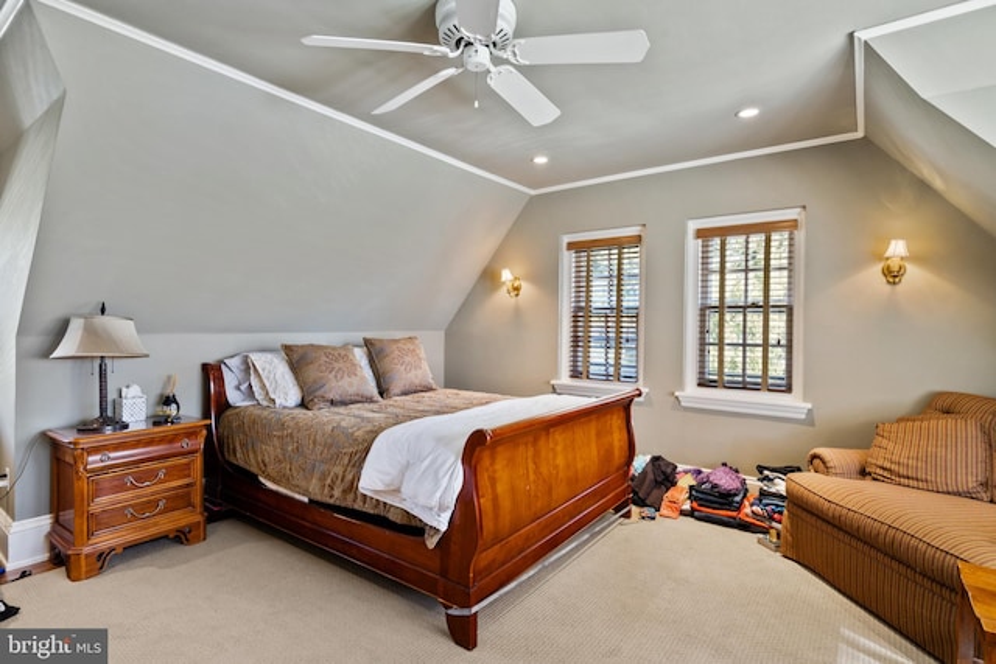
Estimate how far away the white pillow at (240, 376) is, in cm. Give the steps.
Edges: (232, 355), (244, 406)
Real size ~ 37.5 cm
Size in pixels = sqrt((244 - 232)**2 + (406 - 355)**2) = 52 px
Focal length ~ 510 px
Depth = focal length * real size / size in pixels = 510 * 37.5 / 52 = 367.8 cm
